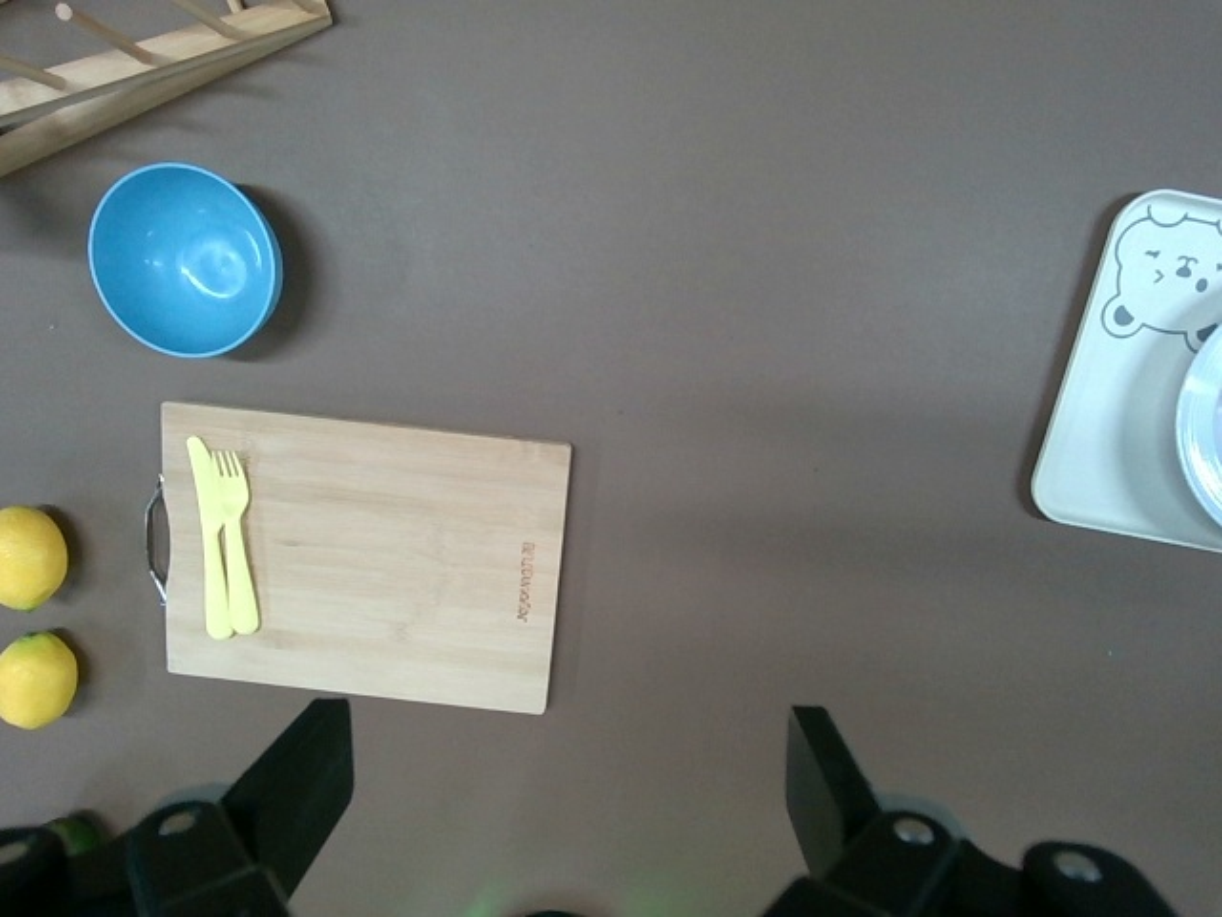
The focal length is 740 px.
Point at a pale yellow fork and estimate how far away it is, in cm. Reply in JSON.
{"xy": [231, 476], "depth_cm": 59.7}
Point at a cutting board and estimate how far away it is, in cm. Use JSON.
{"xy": [405, 543], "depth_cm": 61.1}
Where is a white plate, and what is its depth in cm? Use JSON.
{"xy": [1110, 476], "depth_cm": 60.3}
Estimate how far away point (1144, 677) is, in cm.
64.4
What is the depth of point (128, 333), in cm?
58.9
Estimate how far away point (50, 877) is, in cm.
9.9
